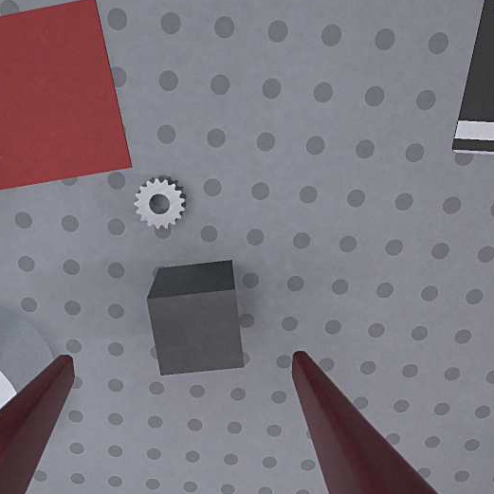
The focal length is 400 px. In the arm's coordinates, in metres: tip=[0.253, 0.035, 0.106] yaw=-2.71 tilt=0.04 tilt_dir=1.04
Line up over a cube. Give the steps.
Cube: pixel (195, 318)
Going straight down, the gripper lands at: (188, 329)
Error right in the picture: about 0.004 m
Error up in the picture: about 0.007 m
Picture right, in the arm's axes = (cos(yaw), sin(yaw)) = (cos(-2.71), sin(-2.71)) = (-0.908, -0.418)
Picture up, in the arm's axes = (-sin(yaw), cos(yaw)) = (0.418, -0.908)
Move = error right * picture right + error up * picture up = 0.004 * (-0.908, -0.418) + 0.007 * (0.418, -0.908) = (-0.001, -0.008) m
Goal = tip + move = (0.253, 0.035) + (-0.001, -0.008) = (0.252, 0.027) m
Length of the move = sqrt((-0.001)^2 + (-0.008)^2) = 0.008 m
Already lined up (within 0.02 m)? 0.008 < 0.02, so yes
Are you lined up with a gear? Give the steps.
Gear: pixel (156, 211)
Going straight down, the gripper lands at: (188, 329)
Error right in the picture: about -0.020 m
Error up in the picture: about 0.059 m
Picture right, in the arm's axes = (cos(yaw), sin(yaw)) = (cos(-2.71), sin(-2.71)) = (-0.908, -0.418)
Picture up, in the arm's axes = (-sin(yaw), cos(yaw)) = (0.418, -0.908)
Move = error right * picture right + error up * picture up = -0.020 * (-0.908, -0.418) + 0.059 * (0.418, -0.908) = (0.043, -0.045) m
Goal = tip + move = (0.253, 0.035) + (0.043, -0.045) = (0.296, -0.010) m
Length of the move = sqrt(0.043^2 + (-0.045)^2) = 0.062 m
Lined up (within 0.02 m)? 0.062 >= 0.02, so no
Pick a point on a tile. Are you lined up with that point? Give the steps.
Tile: pixel (36, 95)
Going straight down, the gripper lands at: (188, 329)
Error right in the picture: about -0.088 m
Error up in the picture: about 0.125 m
Picture right, in the arm's axes = (cos(yaw), sin(yaw)) = (cos(-2.71), sin(-2.71)) = (-0.908, -0.418)
Picture up, in the arm's axes = (-sin(yaw), cos(yaw)) = (0.418, -0.908)
Move = error right * picture right + error up * picture up = -0.088 * (-0.908, -0.418) + 0.125 * (0.418, -0.908) = (0.132, -0.077) m
Goal = tip + move = (0.253, 0.035) + (0.132, -0.077) = (0.385, -0.042) m
Length of the move = sqrt(0.132^2 + (-0.077)^2) = 0.153 m
Lined up (within 0.02 m)? 0.153 >= 0.02, so no
